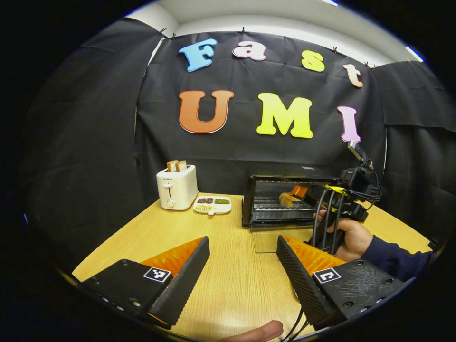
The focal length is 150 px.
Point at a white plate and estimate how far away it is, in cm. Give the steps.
Location: (212, 208)
Opposite edges: (193, 204), (231, 206)
Apparent size = sqrt((231 - 193)**2 + (206 - 204)**2) = 38 px
True size ~ 14.8 cm
Depth = focal length * true size / apparent size = 150 * 14.8 / 38 = 58.4 cm
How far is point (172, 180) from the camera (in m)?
0.478
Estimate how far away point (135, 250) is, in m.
0.256
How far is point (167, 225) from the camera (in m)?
0.404
